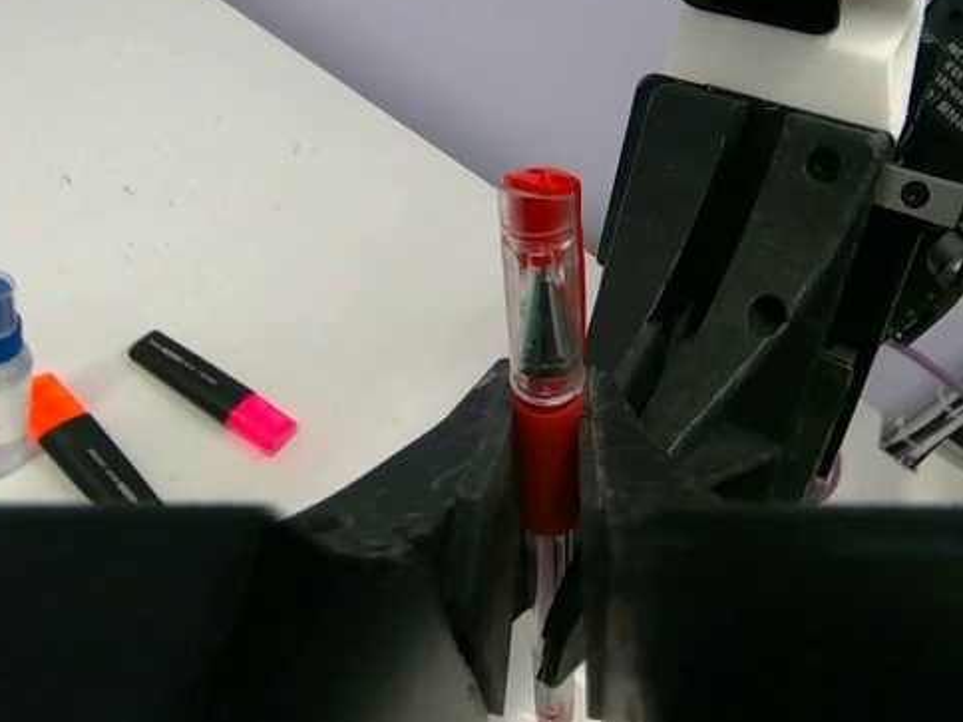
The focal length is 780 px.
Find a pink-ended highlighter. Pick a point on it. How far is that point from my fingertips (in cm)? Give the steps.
Where the fingertips would meet: pixel (551, 384), depth ≈ 14.9 cm
Pink-ended highlighter: pixel (205, 384), depth ≈ 45.7 cm
Ahead = object depth − fingertip depth = 45.7 − 14.9 = 30.8 cm
Right of the fingertips ≈ -21.6 cm
Down from the fingertips ≈ 3.5 cm
Distance = √(ahead² + right² + down²) = √(30.8² + (-21.6)² + 3.5²) = 37.8 cm
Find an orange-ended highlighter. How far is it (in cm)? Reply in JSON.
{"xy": [72, 438], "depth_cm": 39.9}
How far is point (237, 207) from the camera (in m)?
0.58
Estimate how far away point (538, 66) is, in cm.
72.7
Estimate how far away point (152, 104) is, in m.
0.61
